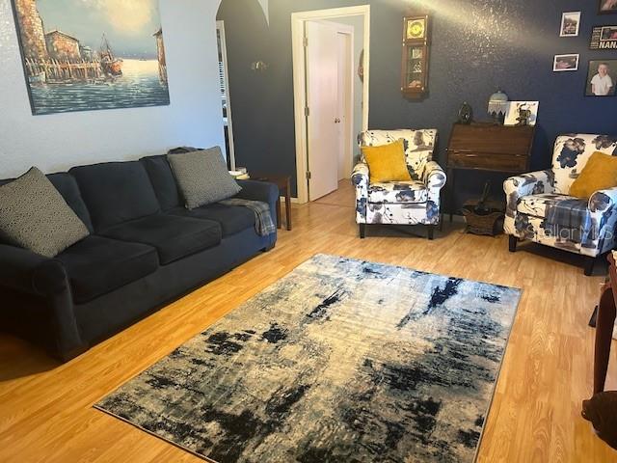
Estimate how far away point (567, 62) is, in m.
4.119
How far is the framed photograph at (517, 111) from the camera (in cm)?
433.2
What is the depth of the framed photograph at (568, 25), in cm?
403.5
